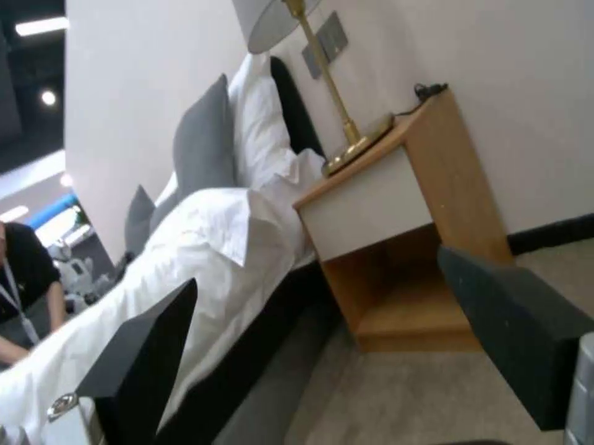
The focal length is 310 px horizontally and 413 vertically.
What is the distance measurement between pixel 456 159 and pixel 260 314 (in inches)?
23.38

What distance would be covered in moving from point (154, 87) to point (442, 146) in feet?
5.385

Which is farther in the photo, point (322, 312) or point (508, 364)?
point (322, 312)

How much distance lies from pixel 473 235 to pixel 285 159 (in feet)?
1.969

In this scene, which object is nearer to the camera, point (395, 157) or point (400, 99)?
point (395, 157)

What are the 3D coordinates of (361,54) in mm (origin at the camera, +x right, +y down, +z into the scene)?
(206, -390, 959)

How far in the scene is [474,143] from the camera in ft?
2.746

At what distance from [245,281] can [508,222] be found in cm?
73.9

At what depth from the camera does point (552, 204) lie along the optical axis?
767 mm

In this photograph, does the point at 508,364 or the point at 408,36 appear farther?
the point at 408,36

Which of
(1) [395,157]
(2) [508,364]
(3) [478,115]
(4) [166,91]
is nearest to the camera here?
(2) [508,364]

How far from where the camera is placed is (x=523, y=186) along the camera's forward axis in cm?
79.6

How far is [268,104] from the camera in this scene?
1.105 meters

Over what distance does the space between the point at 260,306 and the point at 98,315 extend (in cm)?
36.4

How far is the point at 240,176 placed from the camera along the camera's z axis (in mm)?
1093

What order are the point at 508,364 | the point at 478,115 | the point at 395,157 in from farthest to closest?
the point at 478,115 → the point at 395,157 → the point at 508,364

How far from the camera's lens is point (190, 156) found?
1088 mm

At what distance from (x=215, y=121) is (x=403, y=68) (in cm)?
61.6

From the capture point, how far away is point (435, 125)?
72.7cm

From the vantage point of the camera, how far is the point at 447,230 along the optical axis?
66.7cm

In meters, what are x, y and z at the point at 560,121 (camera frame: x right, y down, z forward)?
(0.617, -0.171, 0.702)

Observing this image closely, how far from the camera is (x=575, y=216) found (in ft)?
2.451

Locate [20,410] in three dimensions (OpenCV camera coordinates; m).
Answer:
(-0.462, 0.242, 0.508)
